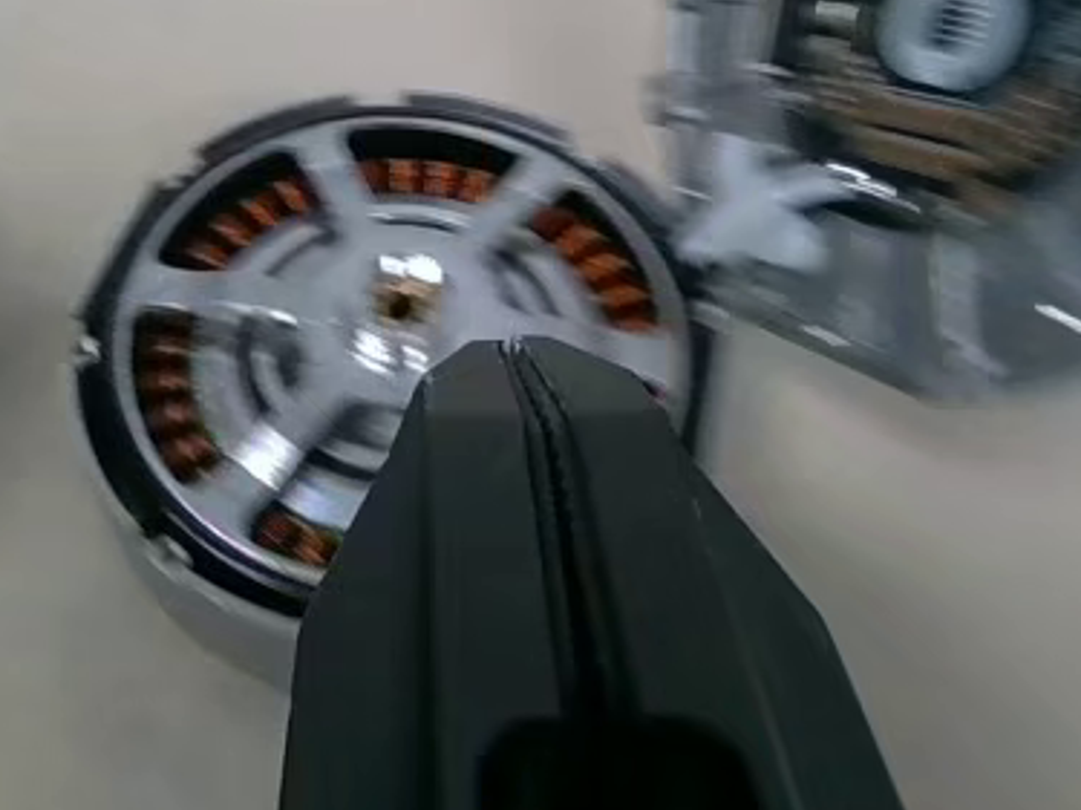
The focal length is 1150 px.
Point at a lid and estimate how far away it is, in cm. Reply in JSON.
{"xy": [1013, 18], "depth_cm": 12.5}
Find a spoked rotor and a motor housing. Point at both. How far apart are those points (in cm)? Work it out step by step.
Spoked rotor: pixel (396, 289), depth: about 14.6 cm
Motor housing: pixel (387, 376), depth: about 14.1 cm
Gap in the image plane: about 1.0 cm
Depth gap = 14.6 - 14.1 = 0.5 cm
Distance = sqrt(gap in the image plane^2 + depth gap^2) = sqrt(1.0^2 + 0.5^2) = 1.1 cm
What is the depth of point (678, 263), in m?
0.156
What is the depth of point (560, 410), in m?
0.078
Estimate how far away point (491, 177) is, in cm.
15.2
